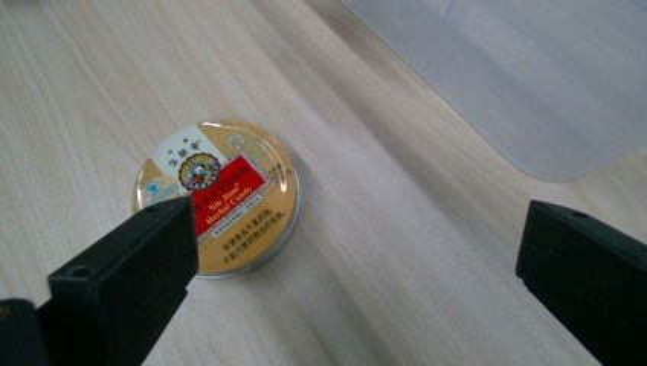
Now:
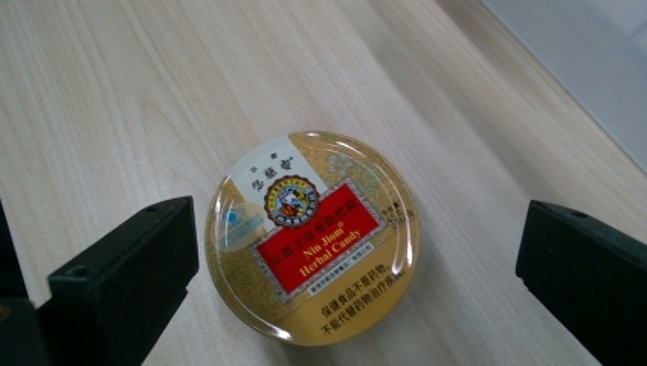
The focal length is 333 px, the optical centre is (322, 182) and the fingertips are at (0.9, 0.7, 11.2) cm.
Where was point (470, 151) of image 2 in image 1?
[350, 129]
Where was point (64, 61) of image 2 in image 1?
[15, 88]
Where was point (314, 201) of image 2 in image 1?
[217, 170]
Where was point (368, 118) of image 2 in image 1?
[269, 110]
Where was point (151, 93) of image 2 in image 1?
[92, 108]
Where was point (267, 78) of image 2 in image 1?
[188, 88]
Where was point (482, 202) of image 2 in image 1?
[360, 165]
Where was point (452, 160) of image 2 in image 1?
[336, 137]
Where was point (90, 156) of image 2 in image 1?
[41, 161]
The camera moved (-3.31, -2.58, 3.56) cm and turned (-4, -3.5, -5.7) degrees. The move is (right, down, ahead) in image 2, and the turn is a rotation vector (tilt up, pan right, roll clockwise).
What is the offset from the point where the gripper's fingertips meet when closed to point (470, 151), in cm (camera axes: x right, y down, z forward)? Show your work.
In image 1: (350, 129)
Lens distortion: small
With the camera's turn undone = (350, 129) rotated by (4, 3.5, 5.7) degrees = (378, 109)
Shift in x = 378 - 470 = -92 px
Pixels from centre = 378 - 322 = 56 px
Depth = (focal length * move right - pixels from centre * move ahead) / shift = (333 * (-3.31) - 56 * 3.56) / (-92) = (-1102.23 - 199.36) / (-92) = -1301.59 / (-92) = 14.1 cm
Right of the camera = (x - centre x) * depth / focal length = (470 - 322) * 14.1 / 333 = 6.3 cm
Down from the camera = (y - centre y) * depth / focal length = (151 - 182) * 14.1 / 333 = -1.3 cm
From the fingertips = (right, down, depth) - fingertips = (6.3, -1.3, 14.1) - (0.9, 0.7, 11.2) = (5.4, -2.0, 2.9) cm
Would the fingertips close on that exact spot? no
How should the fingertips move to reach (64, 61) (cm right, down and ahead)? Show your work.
In image 1: (15, 88)
Lens distortion: small
With the camera's turn undone = (15, 88) rotated by (4, 3.5, 5.7) degrees = (55, 39)
Shift in y = 39 - 61 = -22 px
Pixels from centre = 39 - 182 = -143 px
Depth = (focal length * move down - pixels from centre * move ahead) / shift = (333 * (-2.58) - (-143) * 3.56) / (-22) = (-859.14 - (-509.08)) / (-22) = -350.06 / (-22) = 15.9 cm
Right of the camera: about -12.5 cm
Down from the camera: about -5.8 cm
From the fingertips = (right, down, depth) - fingertips = (-12.5, -5.8, 15.9) - (0.9, 0.7, 11.2) = (-13.4, -6.5, 4.7) cm
Would the fingertips close on that exact spot? no
